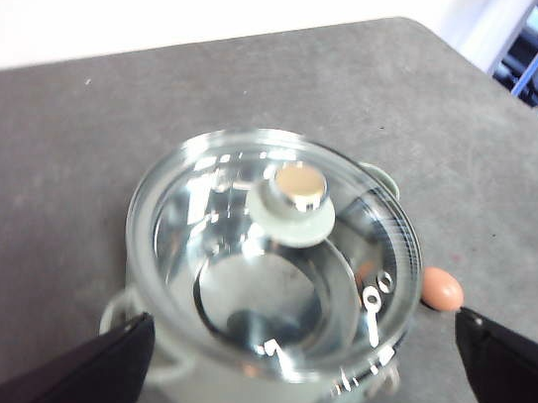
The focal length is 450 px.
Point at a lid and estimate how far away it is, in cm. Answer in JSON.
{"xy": [274, 255], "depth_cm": 49.3}
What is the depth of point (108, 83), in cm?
63.5
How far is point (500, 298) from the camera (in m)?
0.569
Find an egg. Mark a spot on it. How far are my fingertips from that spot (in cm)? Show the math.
Where the fingertips would meet: at (305, 325), depth ≈ 13.3 cm
Egg: at (442, 292), depth ≈ 51.1 cm
Ahead = object depth − fingertip depth = 51.1 − 13.3 = 37.8 cm
Right of the fingertips ≈ 15.5 cm
Down from the fingertips ≈ 4.0 cm
Distance = √(ahead² + right² + down²) = √(37.8² + 15.5² + 4.0²) = 41.0 cm
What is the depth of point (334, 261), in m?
0.474
